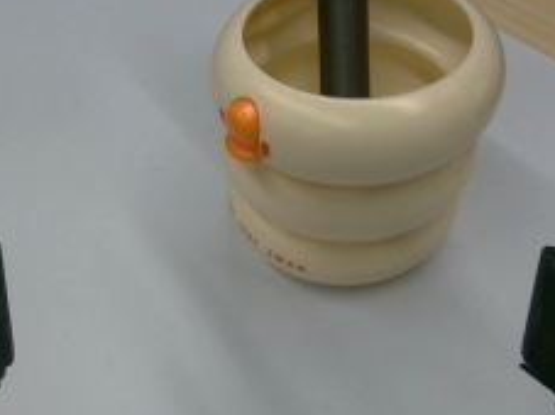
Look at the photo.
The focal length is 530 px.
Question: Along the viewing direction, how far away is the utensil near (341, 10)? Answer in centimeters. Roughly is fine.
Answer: About 19 centimeters

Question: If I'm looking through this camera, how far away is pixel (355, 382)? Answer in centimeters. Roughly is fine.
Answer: About 21 centimeters

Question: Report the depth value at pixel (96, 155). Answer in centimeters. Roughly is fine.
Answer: About 29 centimeters

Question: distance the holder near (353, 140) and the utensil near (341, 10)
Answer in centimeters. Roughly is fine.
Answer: About 5 centimeters

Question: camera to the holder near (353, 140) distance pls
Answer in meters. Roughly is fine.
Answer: About 0.17 meters

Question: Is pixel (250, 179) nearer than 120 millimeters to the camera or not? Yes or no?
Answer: No

